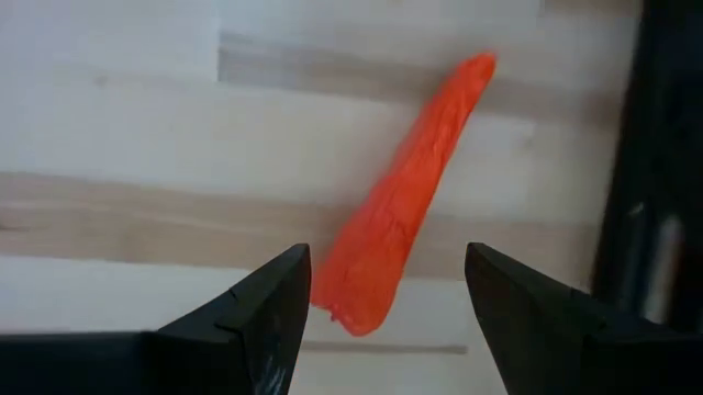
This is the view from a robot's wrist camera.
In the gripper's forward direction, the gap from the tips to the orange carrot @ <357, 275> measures 4.7 cm.
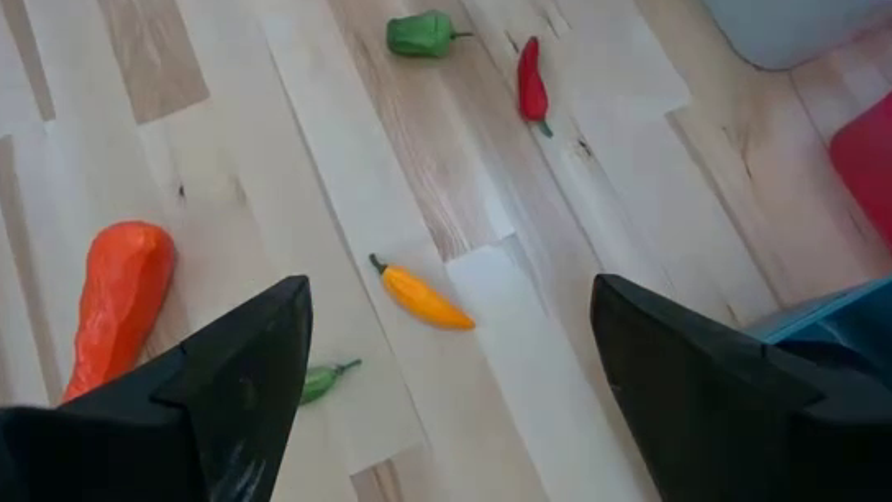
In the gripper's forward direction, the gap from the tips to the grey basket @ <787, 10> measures 19.5 cm.
